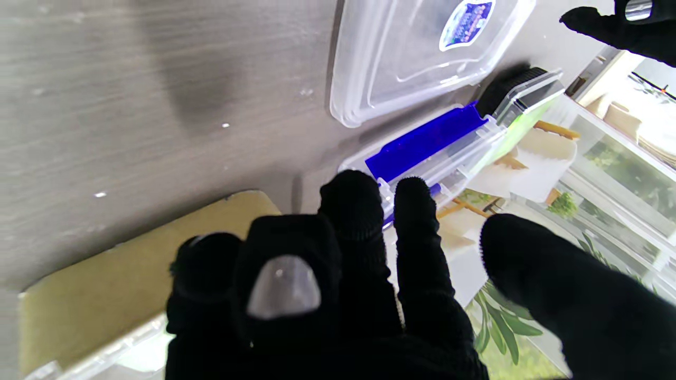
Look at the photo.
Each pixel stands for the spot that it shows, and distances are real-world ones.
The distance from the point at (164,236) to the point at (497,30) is 32 centimetres.
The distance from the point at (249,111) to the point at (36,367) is 16 centimetres.
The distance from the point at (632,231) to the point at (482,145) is 77 centimetres.
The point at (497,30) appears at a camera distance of 26 centimetres.
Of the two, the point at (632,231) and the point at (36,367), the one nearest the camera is the point at (36,367).
